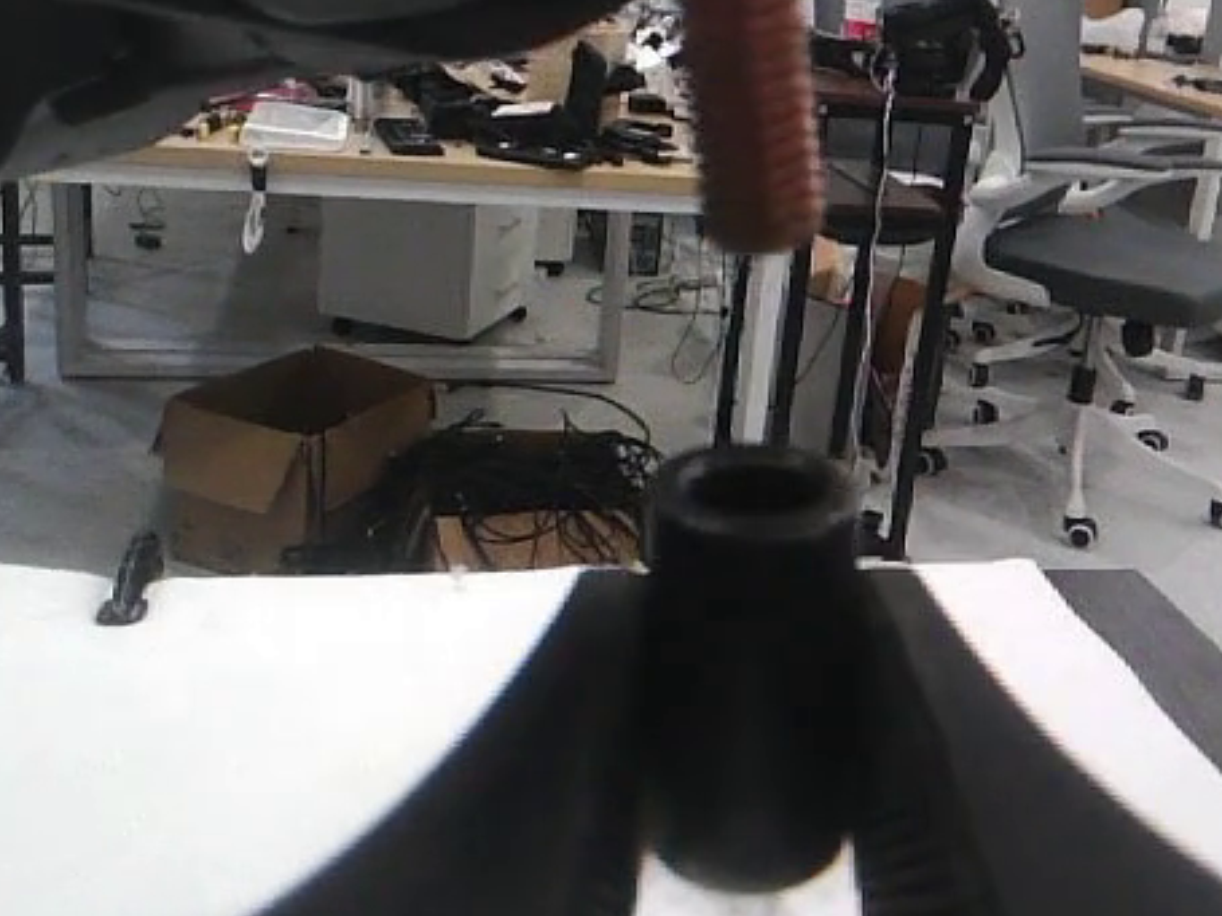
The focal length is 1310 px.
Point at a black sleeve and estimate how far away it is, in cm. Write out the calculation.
Position in the image: (747, 659)
Opposite edges: (756, 444), (756, 893)
Size in the image = 893 - 444 = 449 px
True size: about 3.6 cm
Depth = focal length * true size / size in the image = 1310 * 3.6 / 449 = 10.5 cm
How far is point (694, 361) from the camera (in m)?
3.252
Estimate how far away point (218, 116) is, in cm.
177.6
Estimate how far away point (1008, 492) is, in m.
2.714
